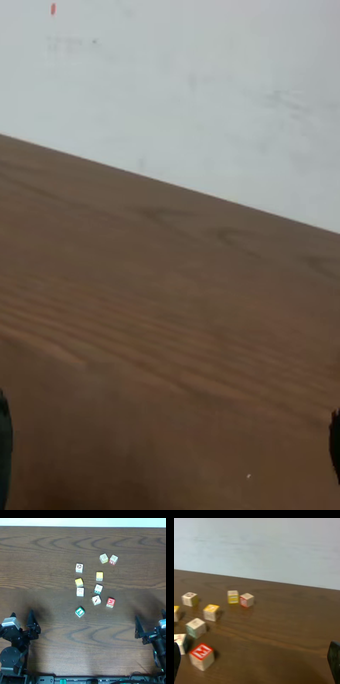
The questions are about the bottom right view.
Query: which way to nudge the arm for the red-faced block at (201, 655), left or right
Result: left
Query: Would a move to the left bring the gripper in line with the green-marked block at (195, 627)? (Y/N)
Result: Y
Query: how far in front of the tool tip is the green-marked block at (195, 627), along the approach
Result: 19.2cm
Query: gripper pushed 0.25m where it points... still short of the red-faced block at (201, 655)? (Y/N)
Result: N
